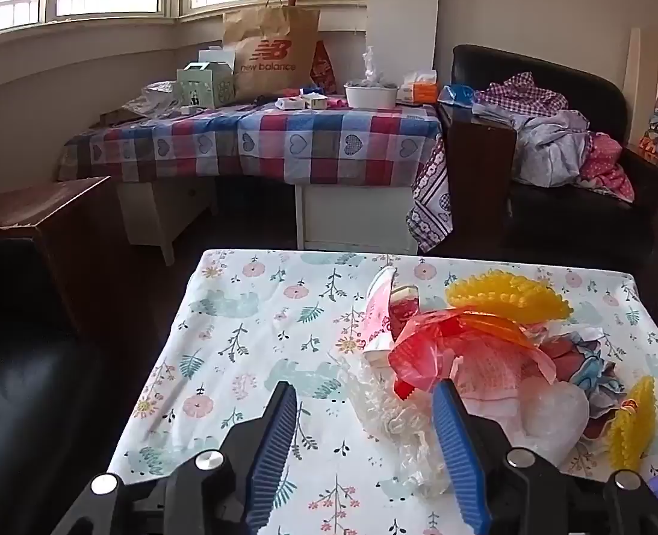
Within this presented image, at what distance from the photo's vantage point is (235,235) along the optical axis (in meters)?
1.490

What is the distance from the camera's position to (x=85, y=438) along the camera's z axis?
42.2cm

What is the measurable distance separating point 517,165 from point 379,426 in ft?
3.395

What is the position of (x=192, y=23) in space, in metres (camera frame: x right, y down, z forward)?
(-0.711, -1.224, 1.476)

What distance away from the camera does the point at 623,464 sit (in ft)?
0.520

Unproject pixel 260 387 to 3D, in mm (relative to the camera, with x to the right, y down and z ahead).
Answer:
(-53, 90, 267)

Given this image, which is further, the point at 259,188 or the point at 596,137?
the point at 259,188

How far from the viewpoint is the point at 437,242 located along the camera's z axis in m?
1.010

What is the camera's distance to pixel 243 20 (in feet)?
3.713

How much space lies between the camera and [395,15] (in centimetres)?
123.7

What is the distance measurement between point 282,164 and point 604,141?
3.582ft

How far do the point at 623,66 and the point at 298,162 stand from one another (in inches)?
62.12

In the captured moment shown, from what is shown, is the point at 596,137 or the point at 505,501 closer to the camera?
the point at 505,501

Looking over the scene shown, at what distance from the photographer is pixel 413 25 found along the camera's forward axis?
124.4 cm

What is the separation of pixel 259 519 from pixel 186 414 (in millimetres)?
203

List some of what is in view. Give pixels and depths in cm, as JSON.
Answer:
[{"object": "checked-cloth table", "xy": [260, 141], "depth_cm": 99.3}, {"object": "floral tablecloth", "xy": [260, 369], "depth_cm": 28.2}]

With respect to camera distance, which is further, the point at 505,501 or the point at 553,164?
the point at 553,164

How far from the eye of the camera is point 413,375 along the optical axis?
6.62 inches
